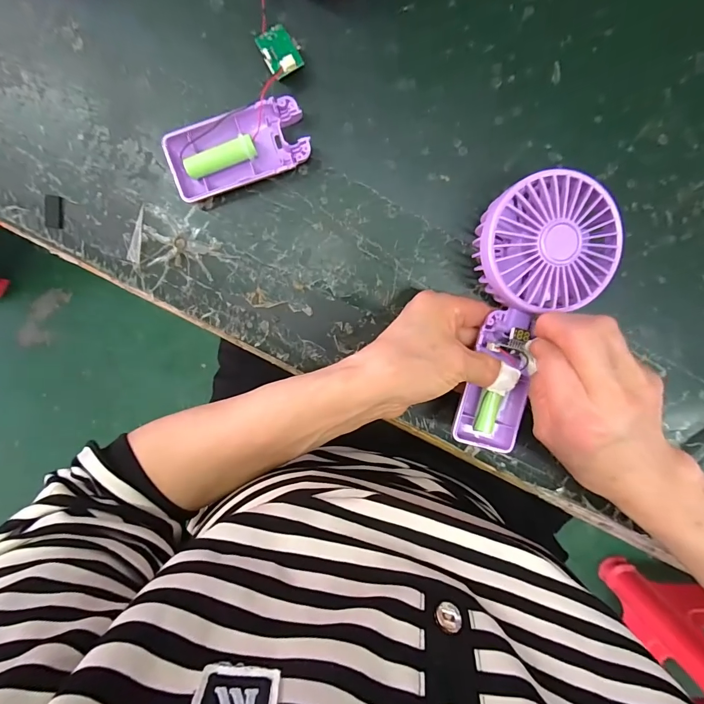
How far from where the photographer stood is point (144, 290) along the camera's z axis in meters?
0.28

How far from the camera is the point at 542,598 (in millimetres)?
206

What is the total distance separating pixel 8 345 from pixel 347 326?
1.14 meters

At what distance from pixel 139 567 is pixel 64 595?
0.03 metres

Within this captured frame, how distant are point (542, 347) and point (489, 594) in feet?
0.46

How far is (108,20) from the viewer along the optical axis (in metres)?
0.25

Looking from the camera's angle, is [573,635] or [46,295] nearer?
[573,635]

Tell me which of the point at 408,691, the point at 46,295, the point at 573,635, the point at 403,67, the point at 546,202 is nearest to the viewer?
the point at 408,691

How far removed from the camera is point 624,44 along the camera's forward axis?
0.26m

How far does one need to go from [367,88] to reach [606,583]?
54.94 inches

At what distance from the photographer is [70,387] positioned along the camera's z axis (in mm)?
1020

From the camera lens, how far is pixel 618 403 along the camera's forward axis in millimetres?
202

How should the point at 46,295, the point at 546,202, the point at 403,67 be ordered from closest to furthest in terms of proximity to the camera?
the point at 546,202 < the point at 403,67 < the point at 46,295

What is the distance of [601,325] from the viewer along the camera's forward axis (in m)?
0.21

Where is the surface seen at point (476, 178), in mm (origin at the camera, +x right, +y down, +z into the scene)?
(88, -123, 272)

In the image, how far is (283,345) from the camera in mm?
291

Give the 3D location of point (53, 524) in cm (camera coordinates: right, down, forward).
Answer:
(-15.8, 9.1, 20.2)

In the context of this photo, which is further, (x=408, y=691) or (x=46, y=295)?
(x=46, y=295)

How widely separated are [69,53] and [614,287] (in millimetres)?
416

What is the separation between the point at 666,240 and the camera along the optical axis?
281mm

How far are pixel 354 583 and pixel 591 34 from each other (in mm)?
369

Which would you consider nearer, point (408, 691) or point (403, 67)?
point (408, 691)

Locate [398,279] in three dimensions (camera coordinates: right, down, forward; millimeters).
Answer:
(34, -53, 283)
